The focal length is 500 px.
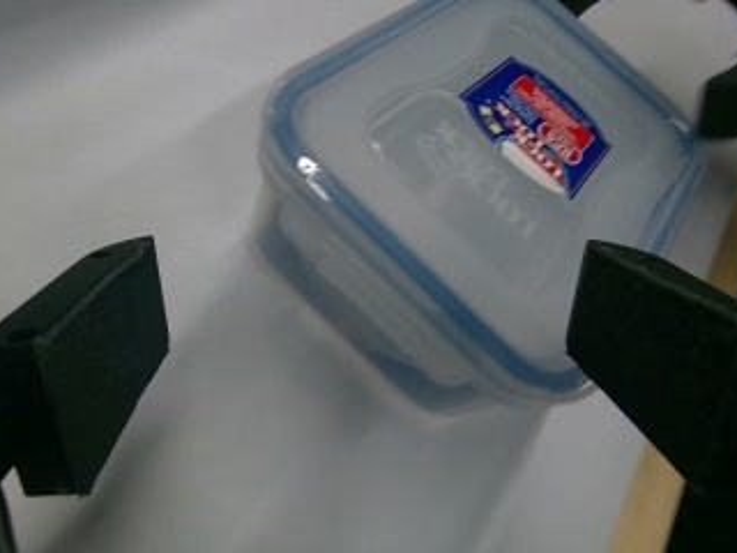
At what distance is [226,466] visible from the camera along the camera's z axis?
4.56 inches

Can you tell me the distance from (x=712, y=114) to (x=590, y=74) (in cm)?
3.4

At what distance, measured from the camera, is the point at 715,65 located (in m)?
0.312

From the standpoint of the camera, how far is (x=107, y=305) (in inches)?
2.99

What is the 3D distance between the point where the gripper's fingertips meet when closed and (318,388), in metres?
0.038

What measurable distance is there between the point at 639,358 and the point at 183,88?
0.148 m

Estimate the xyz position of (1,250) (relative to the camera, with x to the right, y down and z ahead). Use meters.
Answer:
(-0.091, -0.007, 0.117)

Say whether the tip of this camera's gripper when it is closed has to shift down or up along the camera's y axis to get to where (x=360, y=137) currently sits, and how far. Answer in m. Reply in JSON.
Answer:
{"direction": "up", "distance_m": 0.032}

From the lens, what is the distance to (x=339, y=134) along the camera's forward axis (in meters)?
0.106

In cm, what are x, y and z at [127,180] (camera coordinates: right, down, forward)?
(-6.9, -2.7, 13.8)

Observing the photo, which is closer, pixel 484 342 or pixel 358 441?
pixel 484 342

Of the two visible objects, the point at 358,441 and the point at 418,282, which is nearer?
the point at 418,282

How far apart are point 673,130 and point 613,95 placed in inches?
0.88

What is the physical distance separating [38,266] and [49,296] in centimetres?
5.9

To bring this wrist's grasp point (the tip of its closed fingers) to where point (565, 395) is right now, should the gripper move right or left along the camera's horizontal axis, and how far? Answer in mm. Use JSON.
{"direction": "right", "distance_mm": 34}

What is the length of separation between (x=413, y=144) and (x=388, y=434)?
75 millimetres

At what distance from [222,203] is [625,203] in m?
0.109

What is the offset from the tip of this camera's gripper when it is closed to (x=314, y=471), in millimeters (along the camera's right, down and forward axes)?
(-16, 46, 11)

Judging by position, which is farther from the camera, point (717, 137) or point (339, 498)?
point (717, 137)

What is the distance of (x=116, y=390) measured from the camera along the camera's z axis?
78 mm

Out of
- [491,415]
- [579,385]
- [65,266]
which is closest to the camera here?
[579,385]

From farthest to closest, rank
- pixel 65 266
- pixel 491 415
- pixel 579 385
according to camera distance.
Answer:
pixel 491 415 → pixel 65 266 → pixel 579 385

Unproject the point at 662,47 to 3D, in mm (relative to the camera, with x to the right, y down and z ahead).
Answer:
(167, -131, 297)

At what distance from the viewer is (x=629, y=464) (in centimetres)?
15.9

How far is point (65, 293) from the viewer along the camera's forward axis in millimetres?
72

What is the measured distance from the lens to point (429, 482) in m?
0.132

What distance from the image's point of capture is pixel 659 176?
5.61 inches
